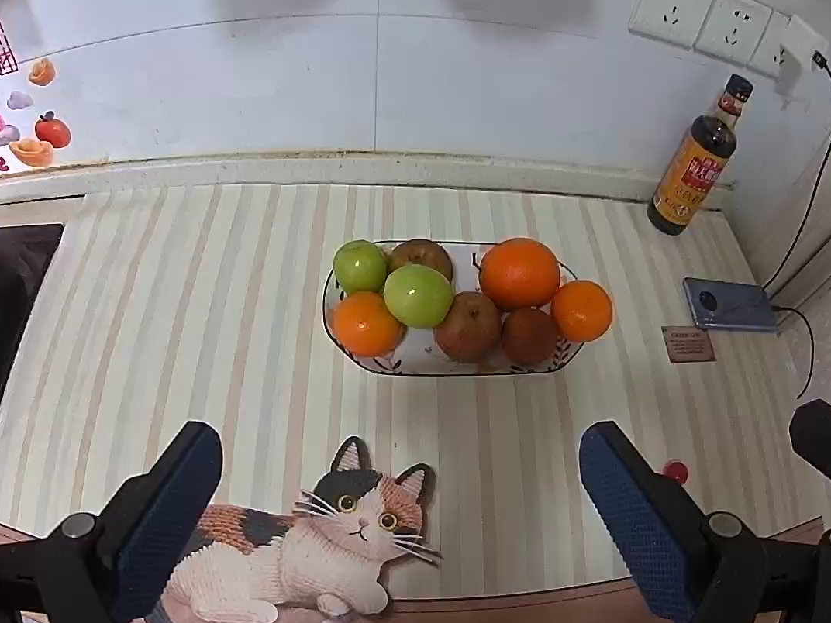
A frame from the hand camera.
Looking at the image, the white tray located at (418, 356) is positioned relative to the orange label in this vertical direction: down.
Since the brown card won't move, the printed cat must go to the right in the image to meet it.
from the camera's view, the printed cat is, relative to the orange label, on the left.
Left/right direction to push the green apple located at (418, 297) to the orange label: right.
For the printed cat to get to the white tray located at (418, 356), it must be dragged across the image to the right.
the on-screen vertical direction for getting the printed cat to the white tray located at (418, 356) is up
